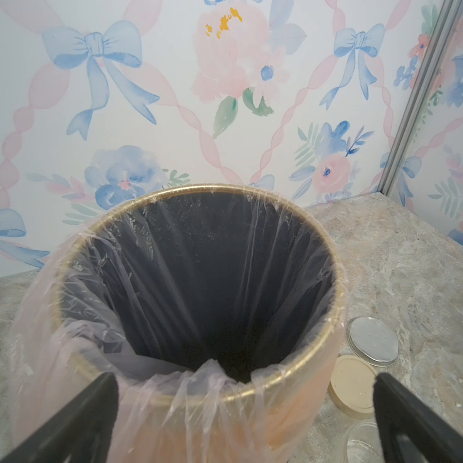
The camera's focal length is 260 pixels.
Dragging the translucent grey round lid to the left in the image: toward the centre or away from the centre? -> Toward the centre
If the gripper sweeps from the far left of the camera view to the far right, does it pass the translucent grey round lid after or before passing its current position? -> After
